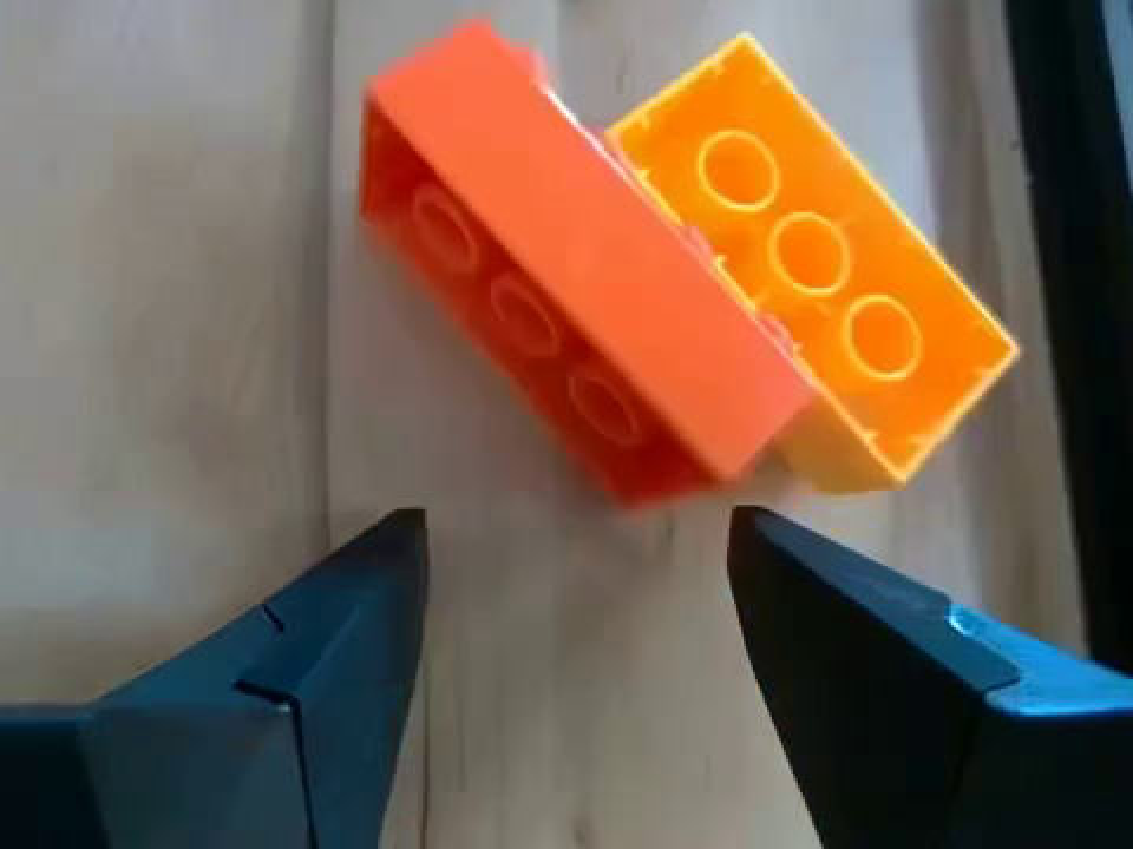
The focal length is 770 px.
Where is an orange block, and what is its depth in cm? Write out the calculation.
Location: (662, 380)
Edges: (388, 71), (743, 472)
Apparent size = √((743 − 388)² + (472 − 71)²) = 536 px
True size ≈ 6.1 cm
Distance from the camera = focal length × true size / apparent size = 770 × 6.1 / 536 = 8.8 cm
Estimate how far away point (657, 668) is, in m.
0.113
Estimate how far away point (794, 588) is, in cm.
9.1
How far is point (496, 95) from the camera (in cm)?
8.9
